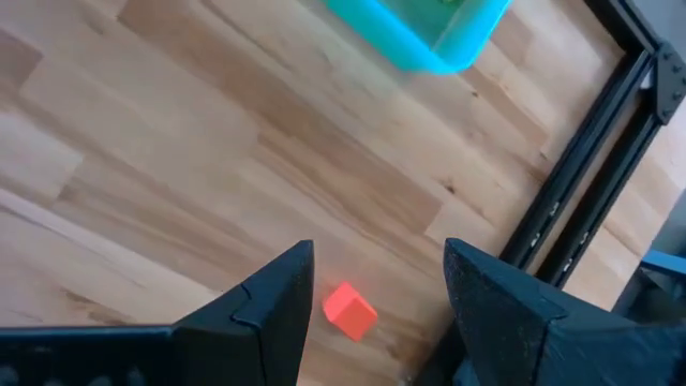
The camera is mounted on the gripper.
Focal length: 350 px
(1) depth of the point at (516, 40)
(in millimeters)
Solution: roughly 333 mm
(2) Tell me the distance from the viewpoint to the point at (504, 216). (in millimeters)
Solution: roughly 357 mm
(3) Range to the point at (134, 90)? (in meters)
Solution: roughly 0.244 m
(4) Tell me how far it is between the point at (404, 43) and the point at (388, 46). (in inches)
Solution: roughly 1.1 in
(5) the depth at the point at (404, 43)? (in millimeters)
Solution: roughly 246 mm
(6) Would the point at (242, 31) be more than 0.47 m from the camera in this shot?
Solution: no
